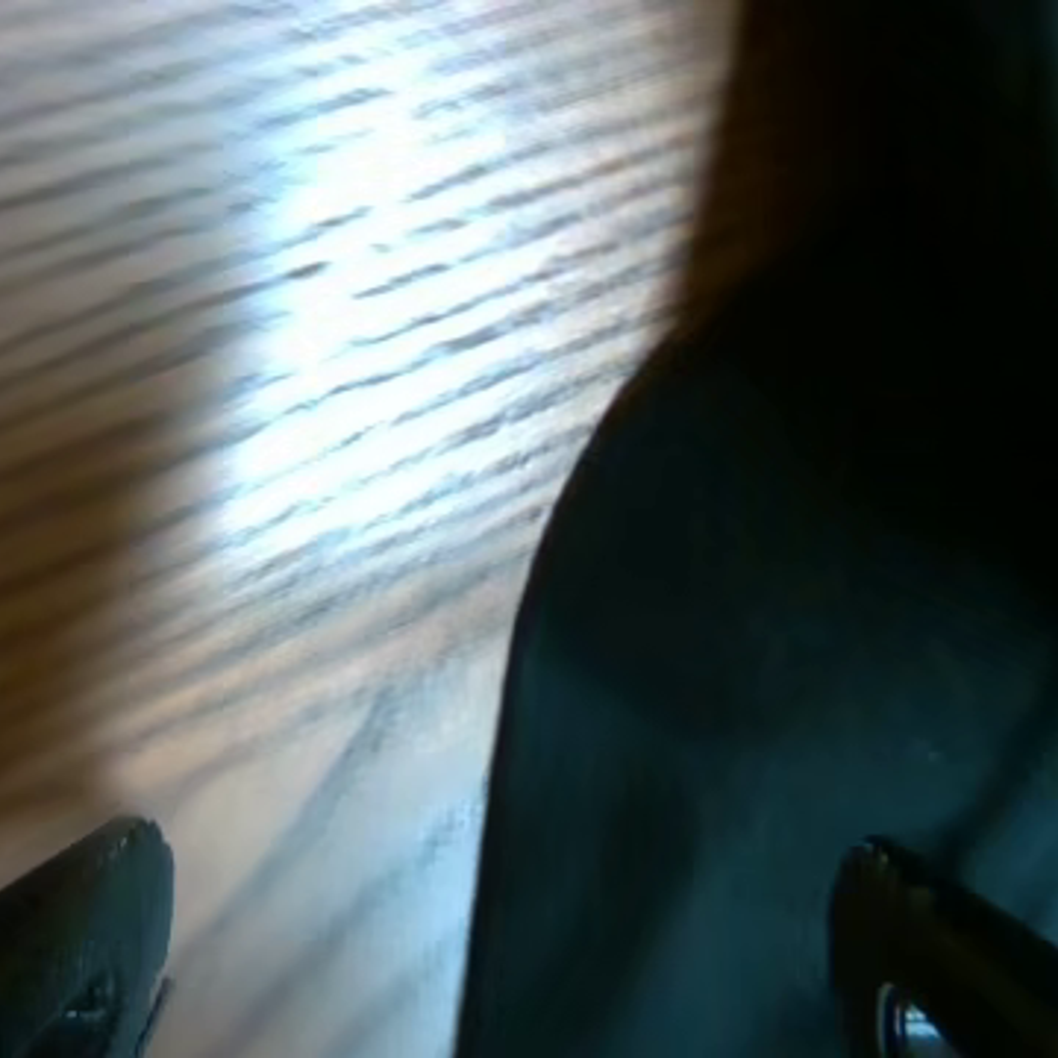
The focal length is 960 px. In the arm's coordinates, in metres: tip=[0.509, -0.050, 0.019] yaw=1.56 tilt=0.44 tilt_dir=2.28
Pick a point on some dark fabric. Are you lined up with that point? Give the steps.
Dark fabric: pixel (985, 598)
Where the gripper would land: (435, 773)
Gap right in the image ≈ 0.085 m
Gap up in the image ≈ 0.016 m
Image right, in the arm's axes = (cos(yaw), sin(yaw)) = (cos(1.56), sin(1.56)) = (0.011, 1.000)
Image up, in the arm's axes = (-sin(yaw), cos(yaw)) = (-1.000, 0.011)
Move = gap right × image right + gap up × image up = 0.085 × (0.011, 1.000) + 0.016 × (-1.000, 0.011) = (-0.015, 0.085) m
New position = tip + move = (0.509, -0.050) + (-0.015, 0.085) = (0.494, 0.035) m
Distance to move = √((-0.015)² + 0.085²) = 0.086 m
Lined up (within 0.02 m)? 0.086 ≥ 0.02, so no
